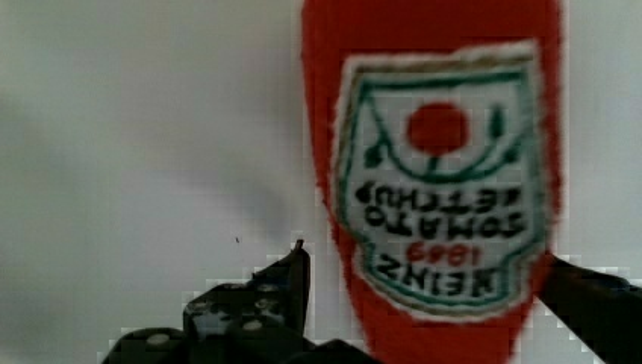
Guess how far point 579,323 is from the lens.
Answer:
14.1 cm
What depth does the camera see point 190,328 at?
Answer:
10.5 cm
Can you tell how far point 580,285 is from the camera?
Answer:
14.0 cm
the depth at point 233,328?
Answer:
10.2 cm
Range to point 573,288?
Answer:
14.4 cm
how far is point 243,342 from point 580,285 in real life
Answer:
10.2 cm
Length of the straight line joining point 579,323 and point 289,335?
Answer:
9.4 cm
